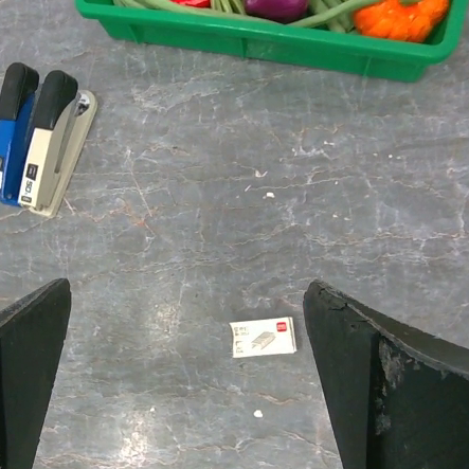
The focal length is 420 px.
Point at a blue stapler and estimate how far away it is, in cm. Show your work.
Pixel: (21, 79)
Endpoints: (3, 202), (22, 63)
Size in pixels = √((22 - 3)² + (202 - 63)²) = 140 px
Physical size ≈ 14.9 cm
Distance = focal length × physical size / size in pixels = 420 × 14.9 / 140 = 44.7 cm
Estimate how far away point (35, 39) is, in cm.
52.1
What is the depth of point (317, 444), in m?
0.352
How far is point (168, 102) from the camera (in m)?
0.457
